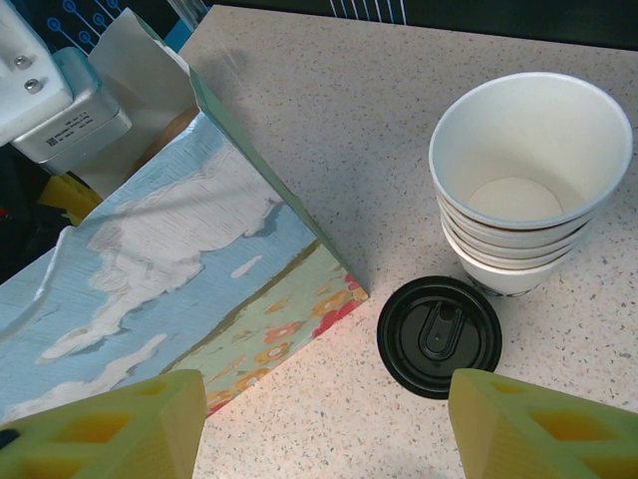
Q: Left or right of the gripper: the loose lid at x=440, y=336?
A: right
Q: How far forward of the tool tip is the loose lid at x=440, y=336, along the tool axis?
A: approximately 17.1 cm
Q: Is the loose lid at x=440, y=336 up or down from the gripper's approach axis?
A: down
